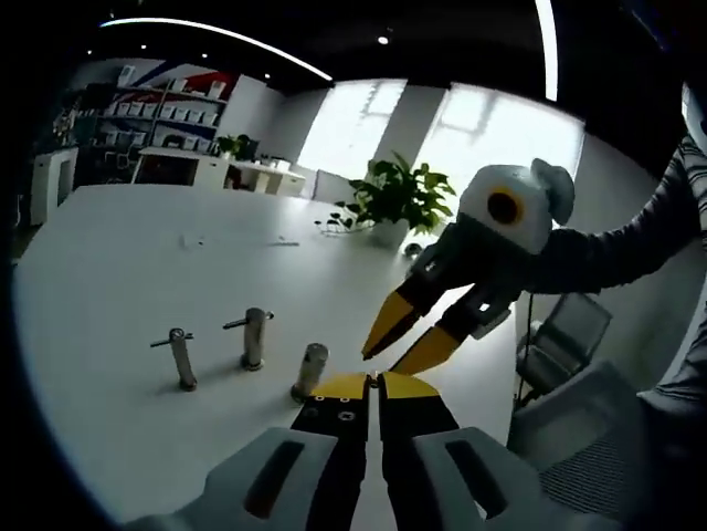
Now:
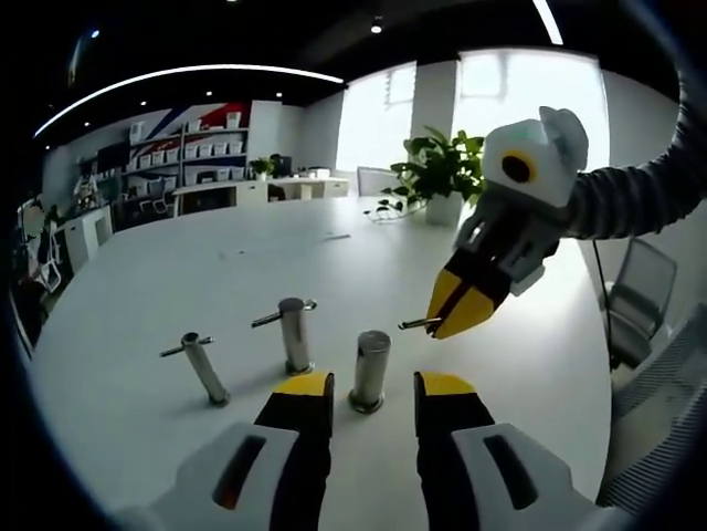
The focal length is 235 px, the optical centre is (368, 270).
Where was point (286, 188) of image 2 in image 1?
[244, 173]
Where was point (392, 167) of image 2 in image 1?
[351, 183]
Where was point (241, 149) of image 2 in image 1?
[213, 122]
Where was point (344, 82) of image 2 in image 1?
[332, 80]
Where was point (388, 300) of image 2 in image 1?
[325, 314]
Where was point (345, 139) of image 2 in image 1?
[314, 137]
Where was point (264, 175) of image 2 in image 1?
[228, 154]
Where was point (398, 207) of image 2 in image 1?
[347, 223]
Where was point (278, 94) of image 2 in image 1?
[267, 75]
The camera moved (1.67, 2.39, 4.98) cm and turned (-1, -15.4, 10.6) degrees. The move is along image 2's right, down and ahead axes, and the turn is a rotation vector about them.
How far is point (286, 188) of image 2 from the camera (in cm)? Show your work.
Same point in image 1: (244, 173)
Lens distortion: too large to triangulate
Estimated depth ≈ 370.3 cm
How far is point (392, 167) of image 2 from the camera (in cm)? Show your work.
Same point in image 1: (351, 183)
Lens distortion: too large to triangulate
Estimated depth ≈ 80.4 cm
